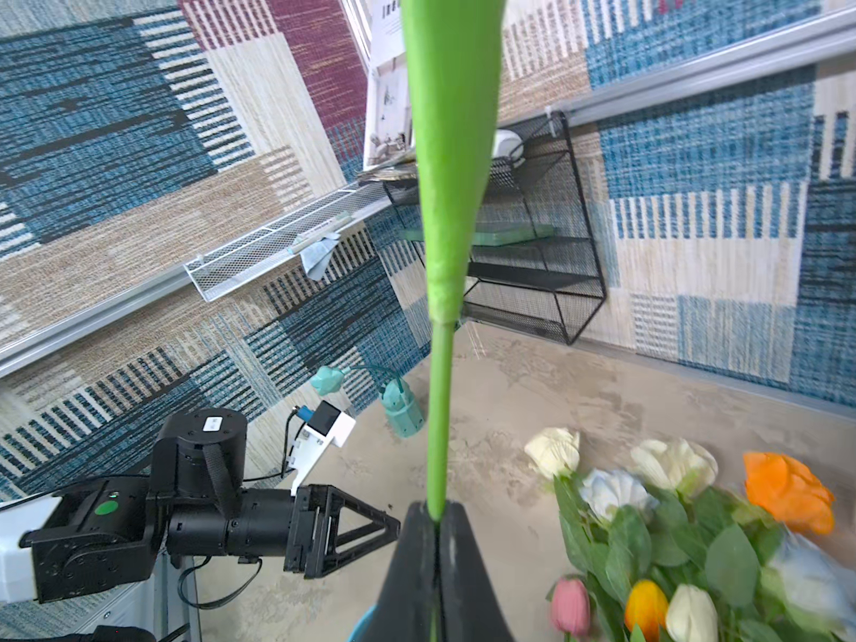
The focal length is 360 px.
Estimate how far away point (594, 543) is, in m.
0.401
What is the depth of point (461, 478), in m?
0.556
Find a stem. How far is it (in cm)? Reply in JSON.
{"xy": [443, 330], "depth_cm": 8.5}
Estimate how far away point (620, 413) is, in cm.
54.6
